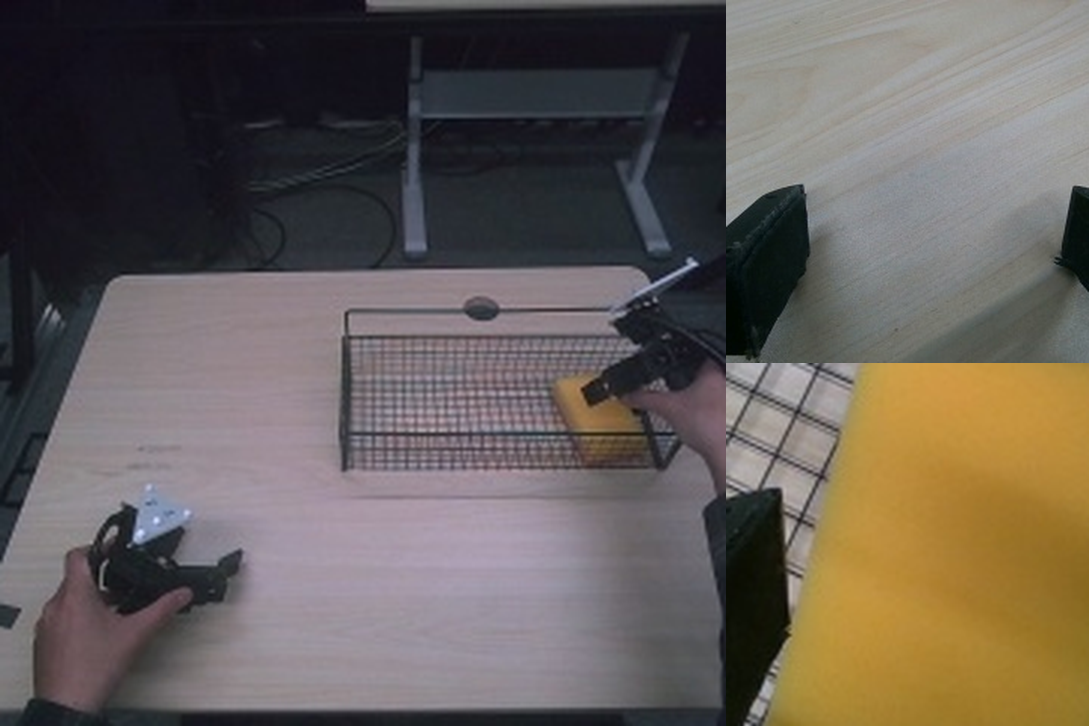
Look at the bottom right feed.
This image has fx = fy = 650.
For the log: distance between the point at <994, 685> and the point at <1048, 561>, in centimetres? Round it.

3 centimeters

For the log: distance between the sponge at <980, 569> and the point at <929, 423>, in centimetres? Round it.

3 centimeters

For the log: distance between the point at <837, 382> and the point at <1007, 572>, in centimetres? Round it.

7 centimeters

